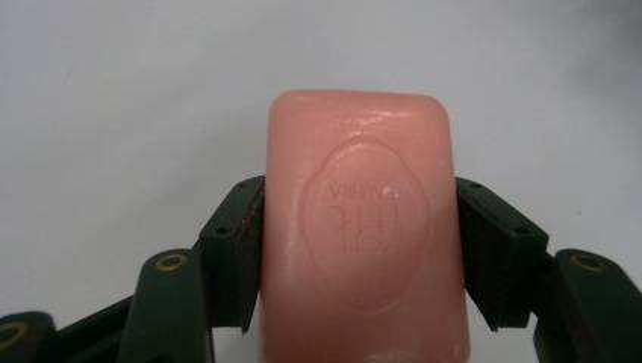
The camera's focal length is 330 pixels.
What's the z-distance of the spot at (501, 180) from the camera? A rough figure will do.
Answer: 15 cm
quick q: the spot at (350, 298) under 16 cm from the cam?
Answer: yes
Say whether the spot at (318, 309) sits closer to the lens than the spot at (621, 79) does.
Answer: yes
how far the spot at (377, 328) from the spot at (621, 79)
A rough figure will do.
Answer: 20 cm
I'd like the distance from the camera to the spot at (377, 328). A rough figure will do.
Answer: 8 cm
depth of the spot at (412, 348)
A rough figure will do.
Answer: 7 cm
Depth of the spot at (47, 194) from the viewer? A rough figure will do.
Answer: 14 cm
